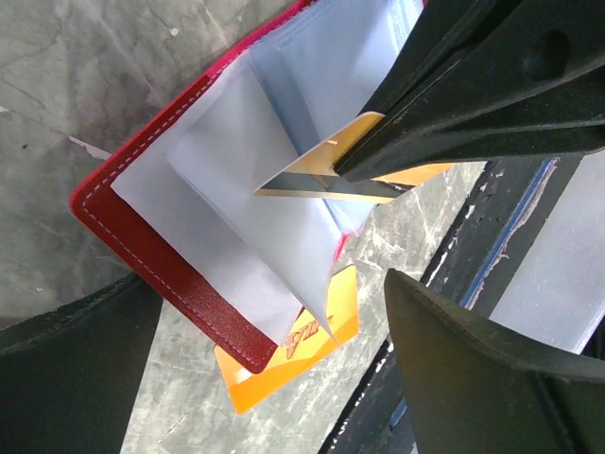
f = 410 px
the holder at (206,305) camera depth:
5 inches
estimated depth of the surface at (95,326):
4 inches
the surface at (179,123) vs the surface at (215,389) nearer:
the surface at (179,123)
spatial distance the surface at (95,326) to the surface at (215,389):
4 inches
the surface at (218,173) distance from the holder at (206,305):
2 inches
the surface at (162,199) camera range:
5 inches
